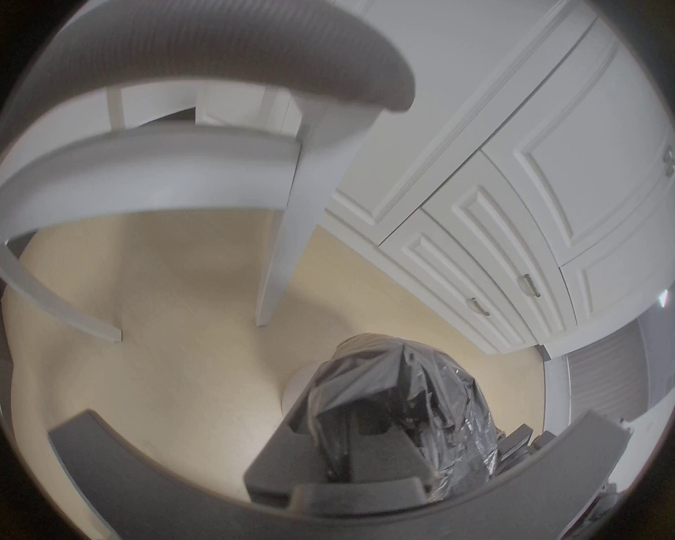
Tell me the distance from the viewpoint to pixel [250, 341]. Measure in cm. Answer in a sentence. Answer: Its depth is about 35.0 cm.
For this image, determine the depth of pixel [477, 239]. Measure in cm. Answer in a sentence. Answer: I'd say 37.8 cm.
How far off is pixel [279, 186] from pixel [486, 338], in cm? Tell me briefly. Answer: Best guess: 88.6 cm.
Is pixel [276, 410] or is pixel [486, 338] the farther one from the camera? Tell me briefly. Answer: Probably pixel [486, 338].
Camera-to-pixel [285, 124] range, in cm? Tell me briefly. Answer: 37.5 cm from the camera.
